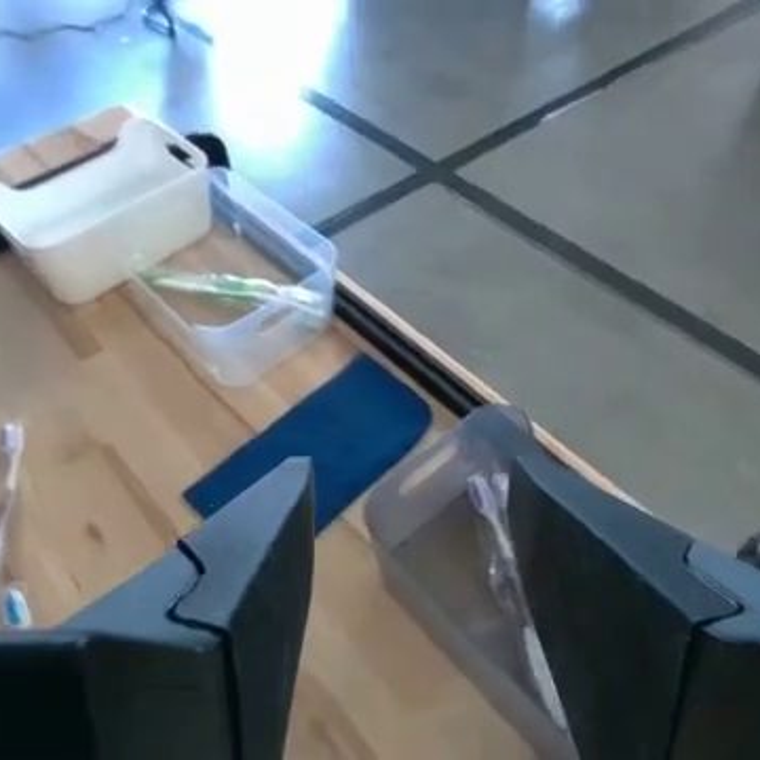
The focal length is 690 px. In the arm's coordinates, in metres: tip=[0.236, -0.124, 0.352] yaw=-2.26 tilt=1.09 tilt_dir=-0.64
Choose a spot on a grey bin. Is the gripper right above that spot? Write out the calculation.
Grey bin: pixel (427, 537)
Where the gripper would land: below the image
Gap right in the image ≈ 0.006 m
Gap up in the image ≈ 0.183 m
Image right, in the arm's axes = (cos(yaw), sin(yaw)) = (cos(-2.26), sin(-2.26)) = (-0.636, -0.772)
Image up, in the arm's axes = (-sin(yaw), cos(yaw)) = (0.772, -0.636)
Move = gap right * image right + gap up * image up = 0.006 * (-0.636, -0.772) + 0.183 * (0.772, -0.636) = (0.137, -0.121) m
Goal = tip + move = (0.236, -0.124) + (0.137, -0.121) = (0.373, -0.245) m
Distance to move = sqrt(0.137^2 + (-0.121)^2) = 0.183 m
Lined up (within 0.02 m)? 0.183 >= 0.02, so no
